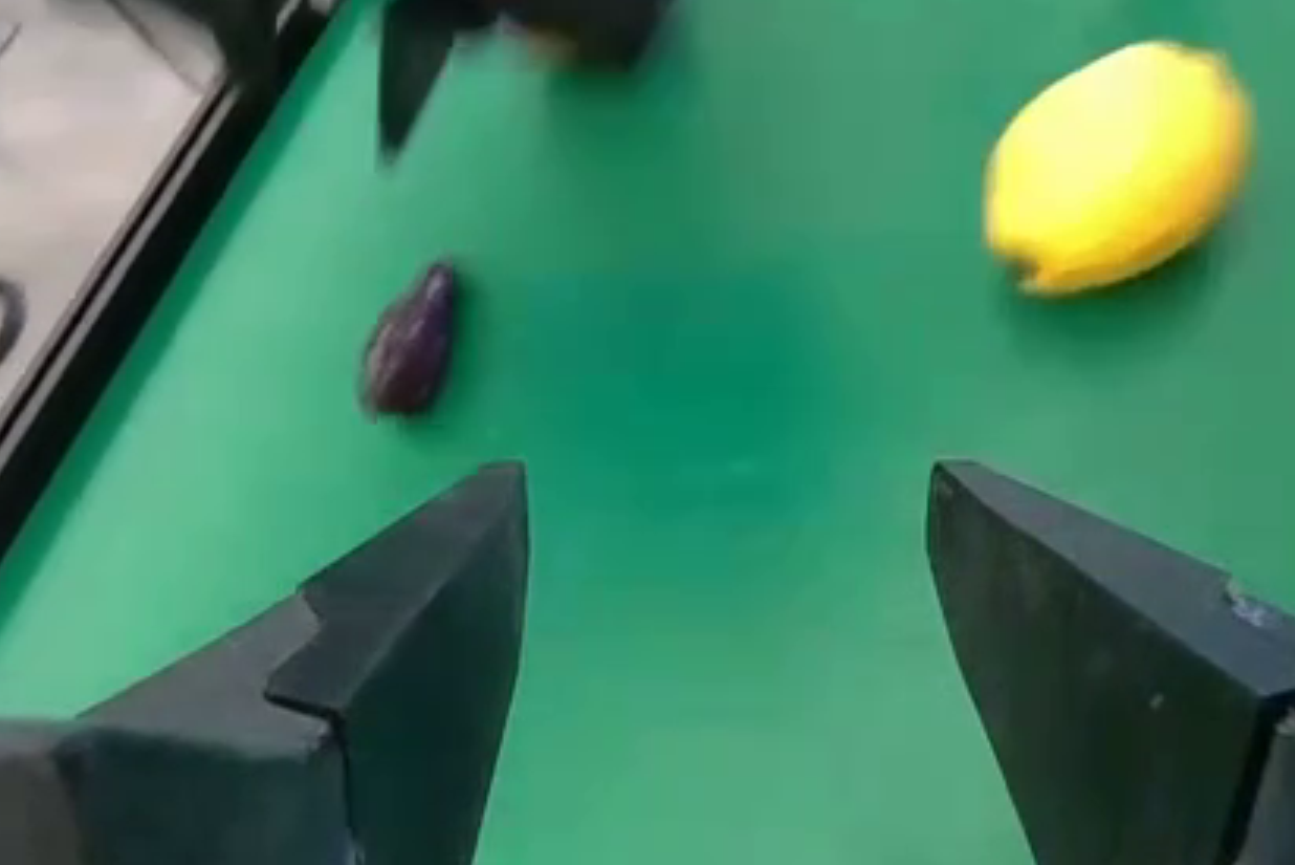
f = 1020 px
To hold on to the dark purple eggplant at (410, 350) for as long as possible while panning, which way should the camera go, left or right?
A. left B. right
A
When the wrist drifts left in the image from above the yellow fruit at (1120, 152), is it going away from or toward the dark purple eggplant at (410, 350)?
A. away from B. toward
B
Starting at the middle of the photo, does the path to the yellow fruit at (1120, 152) head towards or away from the right border?
A. away from B. towards
B
